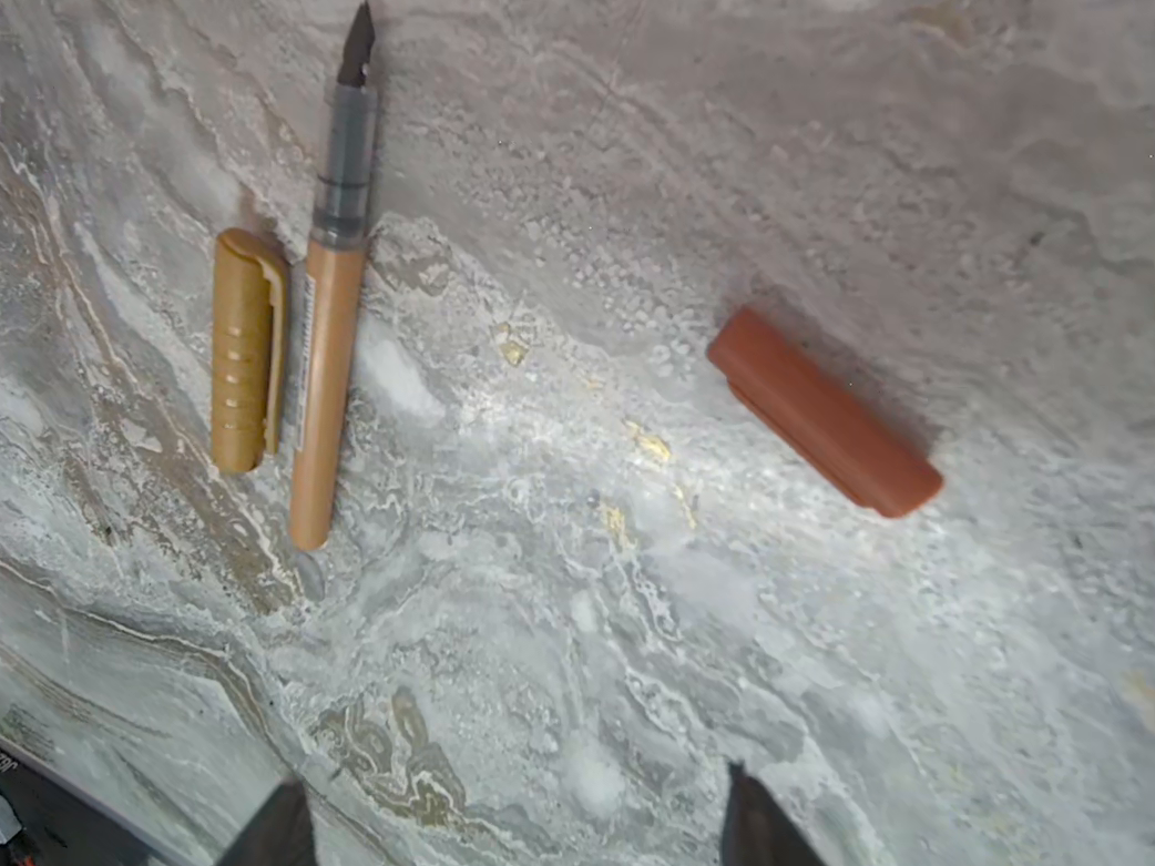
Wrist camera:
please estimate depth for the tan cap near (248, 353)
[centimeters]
About 17.8 centimeters
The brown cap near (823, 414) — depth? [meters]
About 0.126 meters
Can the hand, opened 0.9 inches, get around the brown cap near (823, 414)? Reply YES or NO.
YES
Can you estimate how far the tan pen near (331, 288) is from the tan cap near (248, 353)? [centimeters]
About 3.2 centimeters
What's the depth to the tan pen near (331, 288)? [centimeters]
About 16.0 centimeters
